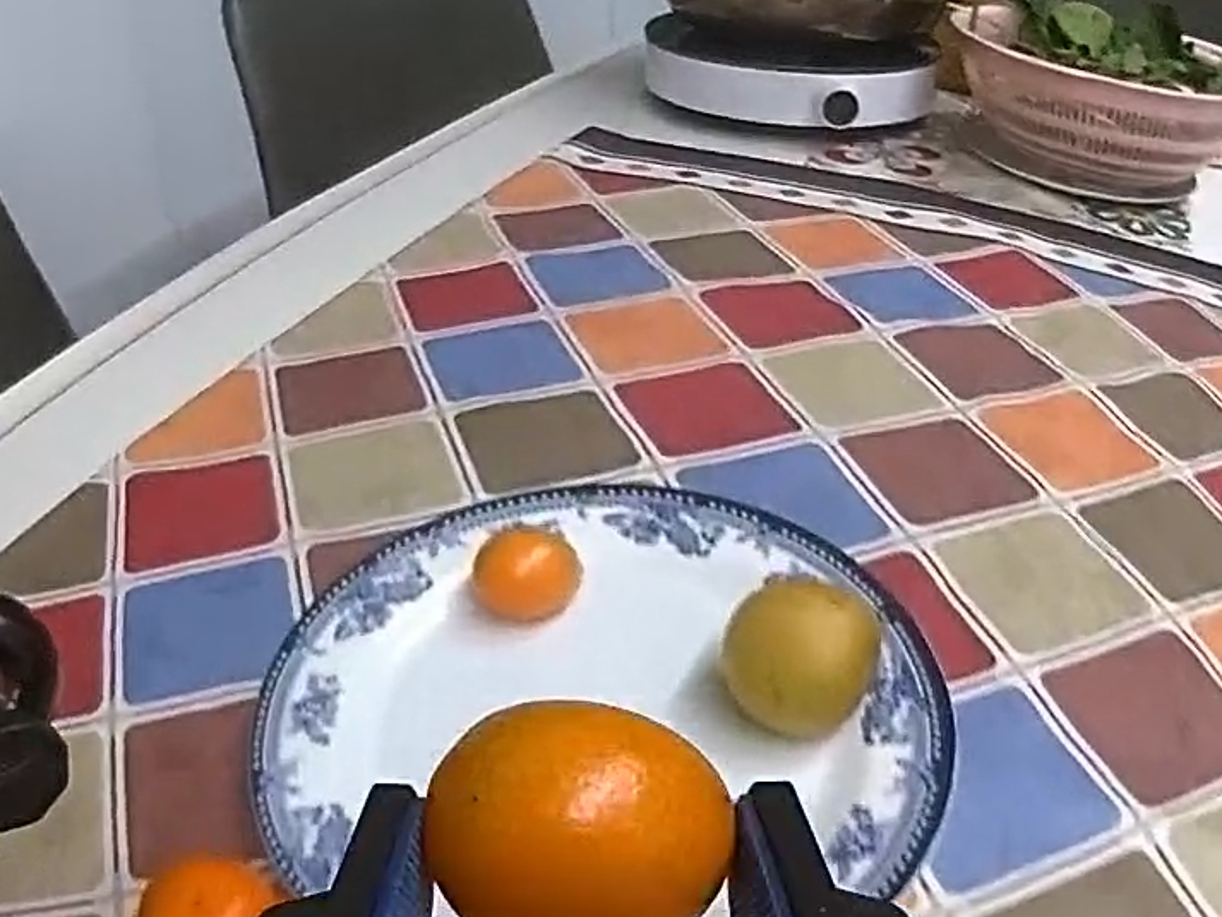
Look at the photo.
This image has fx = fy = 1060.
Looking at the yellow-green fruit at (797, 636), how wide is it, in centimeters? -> The breadth of the yellow-green fruit at (797, 636) is about 4.4 cm.
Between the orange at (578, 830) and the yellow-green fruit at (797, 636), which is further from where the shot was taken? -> Between the orange at (578, 830) and the yellow-green fruit at (797, 636), the one that lies farther from the camera is the yellow-green fruit.
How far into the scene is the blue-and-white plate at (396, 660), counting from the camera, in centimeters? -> The blue-and-white plate at (396, 660) sits 35.0 cm from the camera.
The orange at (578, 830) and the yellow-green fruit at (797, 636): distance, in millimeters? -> Measured in 3D, the distance from the orange at (578, 830) to the yellow-green fruit at (797, 636) is 203 mm.
